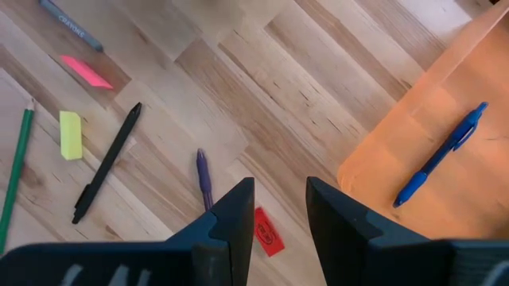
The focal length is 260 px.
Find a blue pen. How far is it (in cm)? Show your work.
Position in the image: (439, 155)
Edges: (397, 205), (487, 104)
Span in the image = sqrt((487 - 397)^2 + (205 - 104)^2) = 135 px
Physical span ≈ 14.2 cm
Depth = focal length * physical span / span in the image = 260 * 14.2 / 135 = 27.3 cm
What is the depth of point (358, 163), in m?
0.27
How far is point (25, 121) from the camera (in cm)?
26.8
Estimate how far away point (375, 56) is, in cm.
27.2
